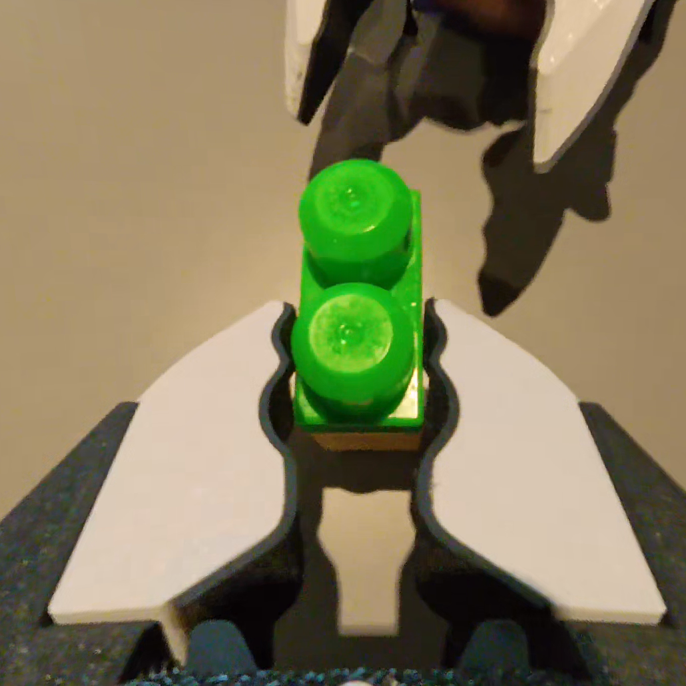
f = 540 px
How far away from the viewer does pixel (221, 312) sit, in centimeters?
19.7
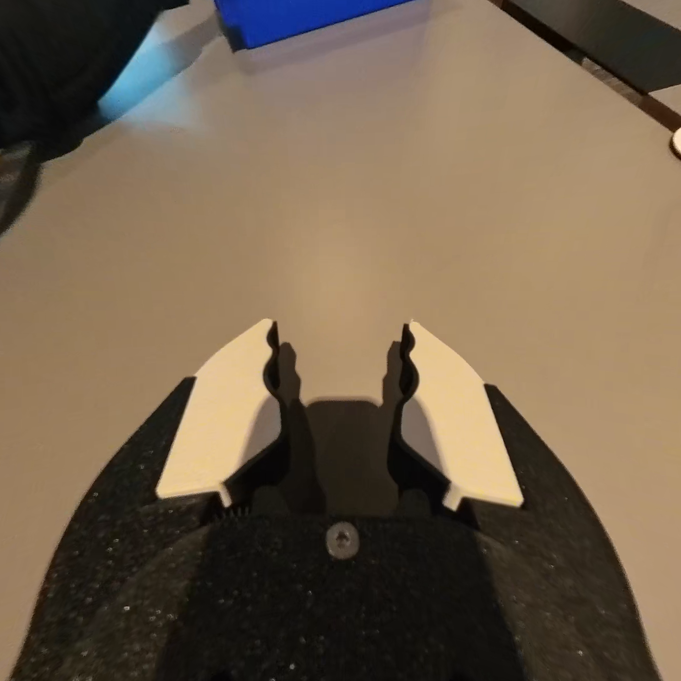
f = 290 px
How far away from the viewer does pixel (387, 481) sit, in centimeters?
14.4
